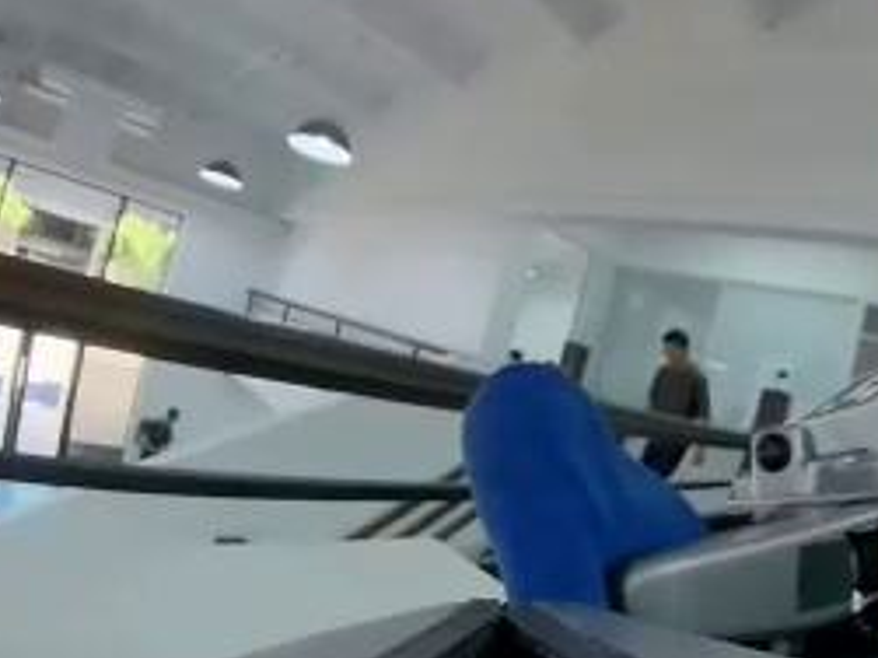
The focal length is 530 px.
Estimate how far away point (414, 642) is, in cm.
8.9
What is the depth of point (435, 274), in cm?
502.5
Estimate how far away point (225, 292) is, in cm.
614.7
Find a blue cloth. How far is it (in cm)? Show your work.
Location: (564, 502)
Edge pixels: (468, 410), (614, 566)
Size in pixels = sqrt((614 - 468)**2 + (566 - 410)**2) = 214 px
True size ~ 6.1 cm
Distance = focal length * true size / size in pixels = 530 * 6.1 / 214 = 15.1 cm
